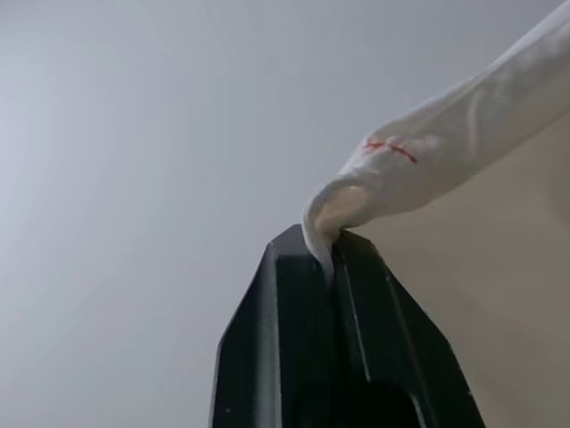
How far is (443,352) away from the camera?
0.067 meters

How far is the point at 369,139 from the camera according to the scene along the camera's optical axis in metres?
0.091

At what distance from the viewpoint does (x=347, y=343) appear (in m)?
0.068

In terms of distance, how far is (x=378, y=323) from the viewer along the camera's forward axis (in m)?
0.068

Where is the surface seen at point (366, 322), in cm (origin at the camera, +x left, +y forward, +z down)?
(-1.1, 6.8, 1.5)

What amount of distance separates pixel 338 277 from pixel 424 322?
0.014 meters

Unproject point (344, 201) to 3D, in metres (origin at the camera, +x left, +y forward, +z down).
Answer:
(-0.010, 0.083, -0.002)

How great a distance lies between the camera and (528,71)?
0.298ft

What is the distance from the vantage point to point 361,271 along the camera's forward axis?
7.6cm

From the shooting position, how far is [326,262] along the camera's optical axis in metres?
0.078

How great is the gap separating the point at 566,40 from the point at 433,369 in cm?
6.6

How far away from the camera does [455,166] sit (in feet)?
0.313

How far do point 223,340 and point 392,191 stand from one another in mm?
40

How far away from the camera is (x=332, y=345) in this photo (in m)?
0.066

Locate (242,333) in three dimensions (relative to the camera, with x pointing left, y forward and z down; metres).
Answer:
(0.006, 0.067, 0.016)
